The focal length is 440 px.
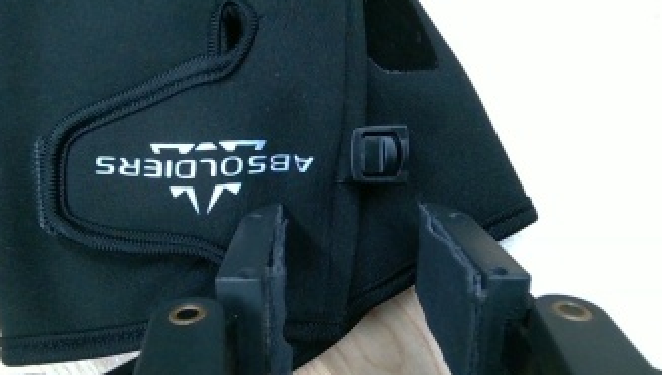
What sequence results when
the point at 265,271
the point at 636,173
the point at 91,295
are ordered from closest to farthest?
1. the point at 265,271
2. the point at 91,295
3. the point at 636,173

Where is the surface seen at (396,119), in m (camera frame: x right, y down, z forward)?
(0.015, -0.015, 0.101)

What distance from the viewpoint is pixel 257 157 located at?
0.304 feet

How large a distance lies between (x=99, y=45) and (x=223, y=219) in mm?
50

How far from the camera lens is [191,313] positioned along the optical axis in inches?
2.55

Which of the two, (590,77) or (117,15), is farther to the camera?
(590,77)

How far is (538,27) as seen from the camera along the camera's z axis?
0.132 m

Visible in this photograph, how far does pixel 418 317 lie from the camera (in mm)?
111

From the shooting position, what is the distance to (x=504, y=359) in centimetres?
7.1

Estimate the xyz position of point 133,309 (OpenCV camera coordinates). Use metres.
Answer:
(-0.043, 0.026, 0.091)

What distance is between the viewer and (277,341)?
7.6 cm

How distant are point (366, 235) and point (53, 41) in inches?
3.33

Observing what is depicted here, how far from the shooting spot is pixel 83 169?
91mm

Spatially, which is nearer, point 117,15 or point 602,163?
point 117,15

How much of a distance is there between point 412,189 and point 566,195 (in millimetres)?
50

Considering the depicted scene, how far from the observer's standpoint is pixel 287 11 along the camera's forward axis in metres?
0.098

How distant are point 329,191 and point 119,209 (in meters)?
0.045

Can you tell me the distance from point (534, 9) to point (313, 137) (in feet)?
0.283

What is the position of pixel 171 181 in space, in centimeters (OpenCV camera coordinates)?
(-3.4, -0.1, 9.1)

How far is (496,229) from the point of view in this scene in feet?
0.325

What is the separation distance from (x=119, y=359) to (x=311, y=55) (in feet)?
0.265

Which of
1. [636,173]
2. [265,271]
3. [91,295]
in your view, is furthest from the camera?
[636,173]

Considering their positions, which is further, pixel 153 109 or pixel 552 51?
pixel 552 51
